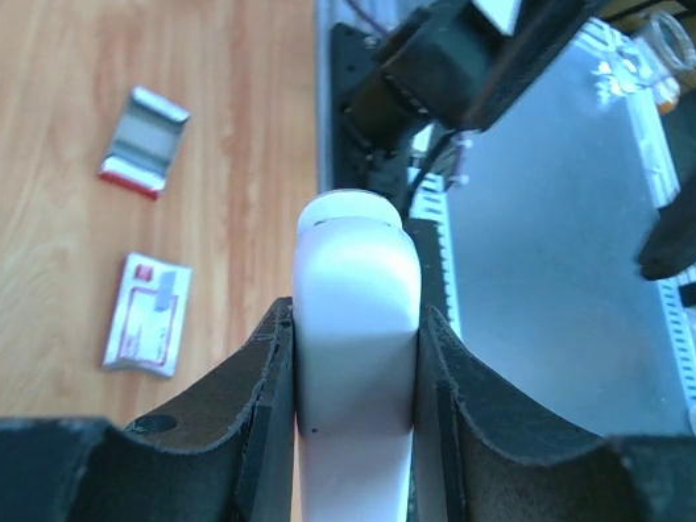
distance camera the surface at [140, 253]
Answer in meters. 0.356 m
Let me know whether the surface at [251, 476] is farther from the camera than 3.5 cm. Yes
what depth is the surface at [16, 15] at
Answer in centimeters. 36.1 cm
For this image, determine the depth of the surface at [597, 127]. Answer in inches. 28.5 in
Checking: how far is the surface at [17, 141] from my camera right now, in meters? 0.337 m
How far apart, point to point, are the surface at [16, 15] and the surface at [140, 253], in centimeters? 17.2 cm
